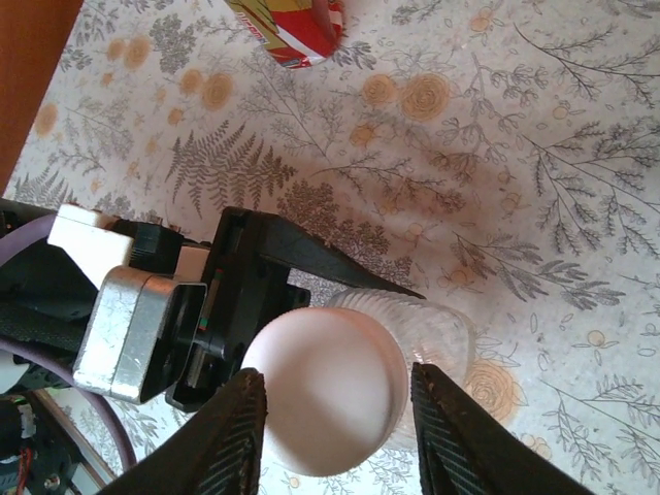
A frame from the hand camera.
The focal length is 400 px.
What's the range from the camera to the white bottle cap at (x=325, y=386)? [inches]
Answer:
About 3.9 in
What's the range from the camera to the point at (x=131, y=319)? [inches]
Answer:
About 5.0 in
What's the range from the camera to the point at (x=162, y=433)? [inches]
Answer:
About 14.7 in
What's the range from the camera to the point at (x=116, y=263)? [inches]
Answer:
About 5.5 in
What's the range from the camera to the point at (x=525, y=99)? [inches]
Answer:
About 11.0 in
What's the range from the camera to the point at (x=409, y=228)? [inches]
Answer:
About 11.9 in
